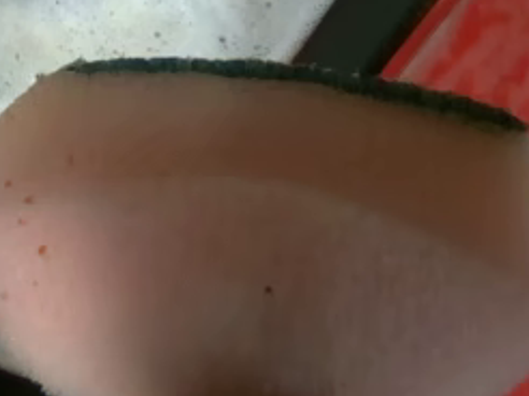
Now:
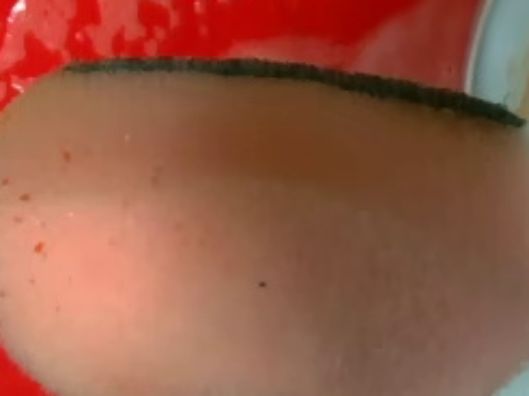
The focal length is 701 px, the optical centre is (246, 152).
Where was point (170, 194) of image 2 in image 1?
moved
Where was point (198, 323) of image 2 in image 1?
moved
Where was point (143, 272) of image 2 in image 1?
moved
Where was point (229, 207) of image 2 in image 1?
moved
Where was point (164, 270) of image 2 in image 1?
moved
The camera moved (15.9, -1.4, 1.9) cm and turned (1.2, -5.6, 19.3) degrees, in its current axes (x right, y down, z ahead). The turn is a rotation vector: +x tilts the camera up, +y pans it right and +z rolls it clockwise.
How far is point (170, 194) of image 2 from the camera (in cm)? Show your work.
Match in image 1: it moved, so can't triangulate
Depth by eye ~ 7.1 cm
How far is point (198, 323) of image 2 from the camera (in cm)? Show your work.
Match in image 1: it moved, so can't triangulate
Depth by eye ~ 7.2 cm
